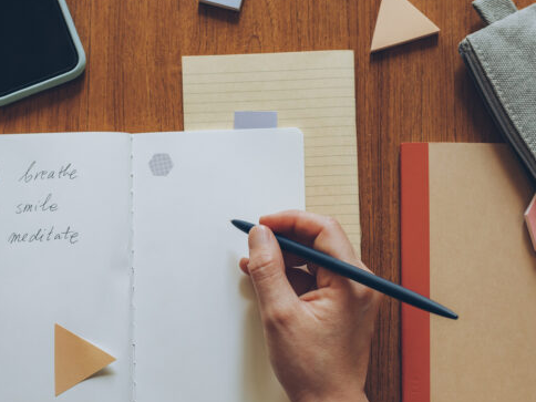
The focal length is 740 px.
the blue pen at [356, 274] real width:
0.8 cm
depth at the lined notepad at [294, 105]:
45.7 cm
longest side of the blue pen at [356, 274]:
14.0 cm
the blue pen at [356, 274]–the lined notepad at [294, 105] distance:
11.9 cm
